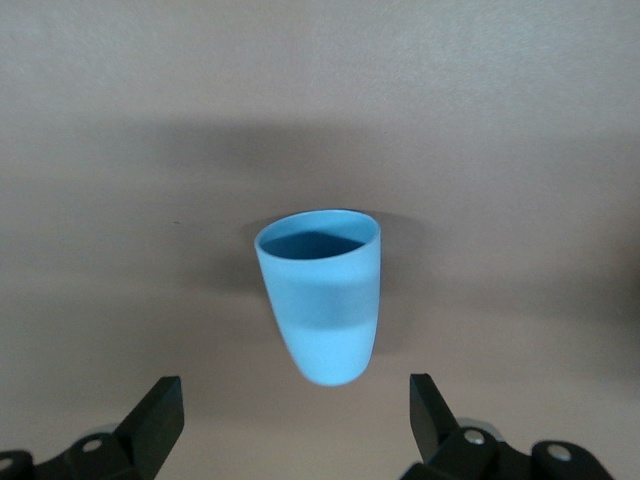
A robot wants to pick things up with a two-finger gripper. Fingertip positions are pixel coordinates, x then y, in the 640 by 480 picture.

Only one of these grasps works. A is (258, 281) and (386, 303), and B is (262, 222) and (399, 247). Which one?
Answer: A

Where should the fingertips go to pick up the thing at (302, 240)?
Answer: [[263, 305], [392, 304]]

